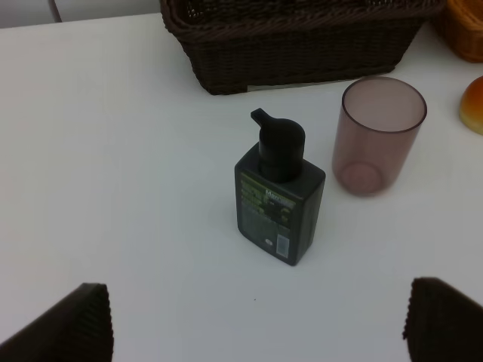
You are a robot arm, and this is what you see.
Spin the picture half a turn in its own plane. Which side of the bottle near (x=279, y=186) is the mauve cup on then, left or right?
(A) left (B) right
(A)
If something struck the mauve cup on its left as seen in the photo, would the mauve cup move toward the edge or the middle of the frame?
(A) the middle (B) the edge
(B)
